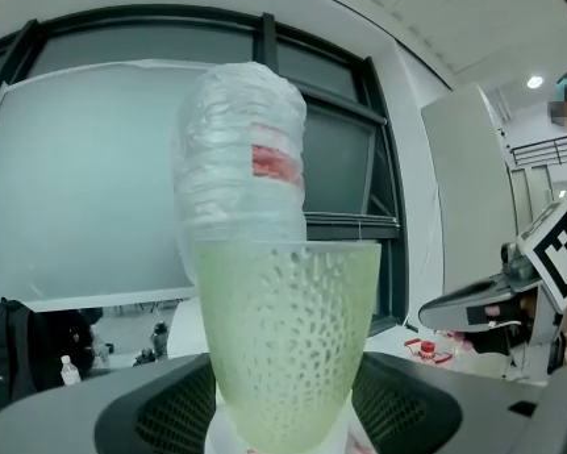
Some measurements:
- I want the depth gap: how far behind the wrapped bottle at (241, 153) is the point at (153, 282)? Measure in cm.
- ~42.0 centimetres.
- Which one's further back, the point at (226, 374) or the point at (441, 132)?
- The point at (441, 132).
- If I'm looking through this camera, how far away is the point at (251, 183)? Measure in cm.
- ~29.7 centimetres.
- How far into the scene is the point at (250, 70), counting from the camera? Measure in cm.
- ~32.6 centimetres.
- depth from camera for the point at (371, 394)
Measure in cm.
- ~6.1 centimetres.
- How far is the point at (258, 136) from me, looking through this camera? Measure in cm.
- ~31.6 centimetres.
